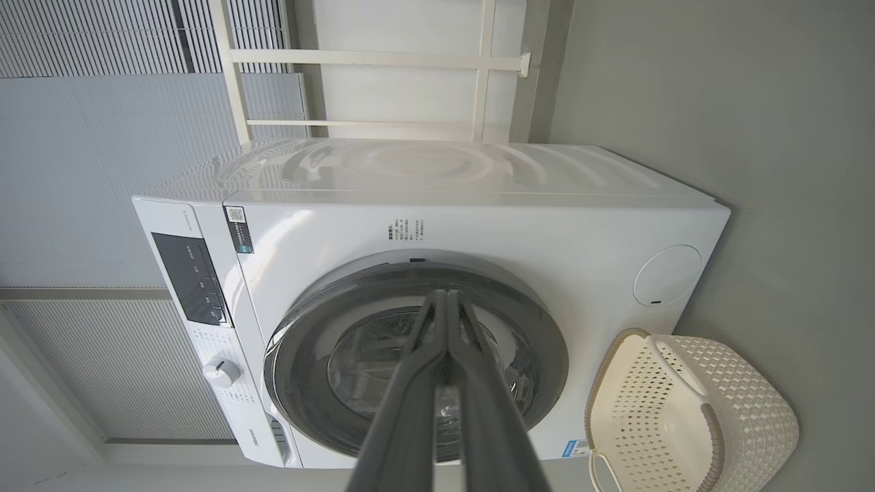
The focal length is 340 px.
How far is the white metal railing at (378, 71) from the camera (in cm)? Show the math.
True size ≈ 84.5 cm
Edge pixels: (223, 71), (528, 71)
Size in pixels = 528 - 223 = 305 px
Distance from the camera = focal length * true size / size in pixels = 340 * 84.5 / 305 = 94.2 cm
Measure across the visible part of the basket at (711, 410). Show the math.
True size ≈ 28.7 cm
Edge pixels: (586, 410), (791, 410)
Size in pixels = 791 - 586 = 205 px
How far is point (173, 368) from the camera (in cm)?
151.9
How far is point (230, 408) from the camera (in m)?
0.581
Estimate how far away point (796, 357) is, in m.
0.356
